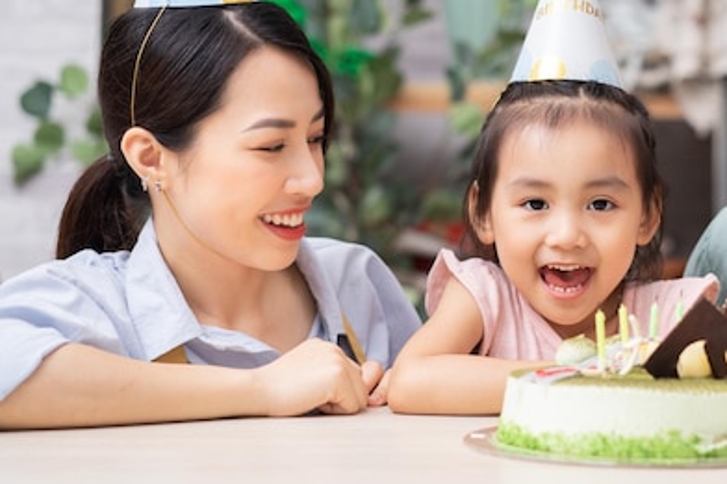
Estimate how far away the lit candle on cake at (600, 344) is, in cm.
150.0
